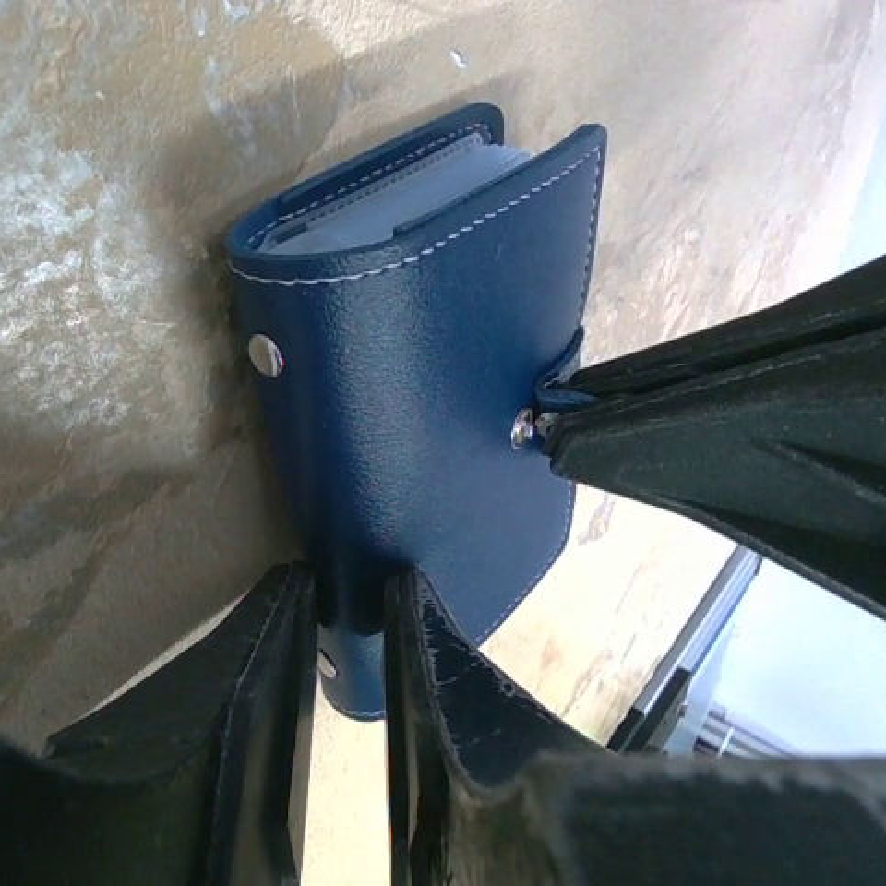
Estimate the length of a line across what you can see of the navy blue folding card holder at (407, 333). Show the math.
Physical size ≈ 11.5 cm
Edge pixels: (368, 716), (422, 128)
Size in pixels = √((422 − 368)² + (716 − 128)²) = 590 px
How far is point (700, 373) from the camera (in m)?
0.142
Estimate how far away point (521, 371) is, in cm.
15.1
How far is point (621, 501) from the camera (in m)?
0.332
